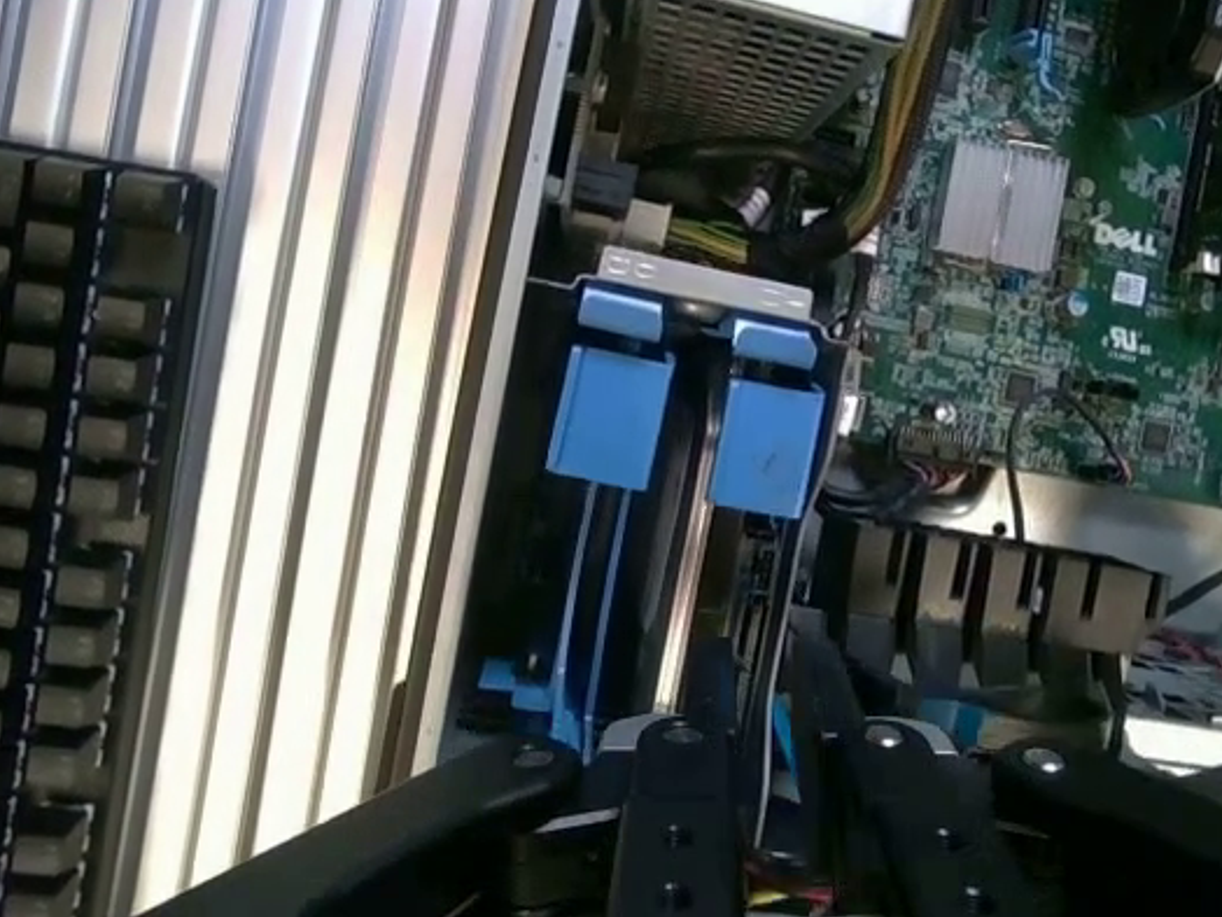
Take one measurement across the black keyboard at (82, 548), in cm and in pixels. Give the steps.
Real size ≈ 24.1 cm
Edges: (82, 159), (82, 885)
Size in the image = 885 - 159 = 726 px
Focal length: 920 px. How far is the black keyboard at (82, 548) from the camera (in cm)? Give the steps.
Distance = focal length · real size / size in the image = 920 · 24.1 / 726 = 30.5 cm
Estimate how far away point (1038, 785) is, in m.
0.096
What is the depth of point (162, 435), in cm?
30.8
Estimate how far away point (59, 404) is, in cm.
29.0
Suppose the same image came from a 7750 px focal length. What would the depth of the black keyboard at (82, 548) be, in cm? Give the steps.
Distance = focal length · real size / size in the image = 7750 · 24.1 / 726 = 257.3 cm
